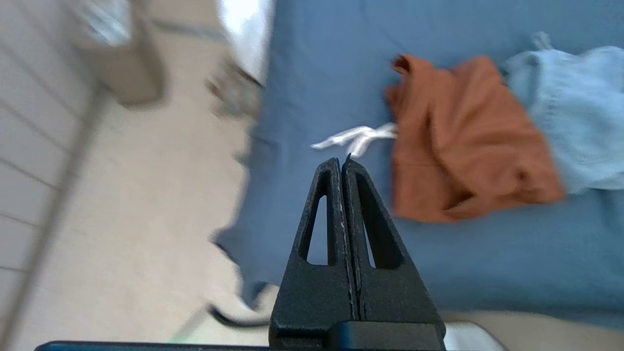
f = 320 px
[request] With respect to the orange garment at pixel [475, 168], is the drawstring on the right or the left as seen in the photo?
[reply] Left
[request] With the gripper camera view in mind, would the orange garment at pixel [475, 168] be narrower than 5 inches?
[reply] No
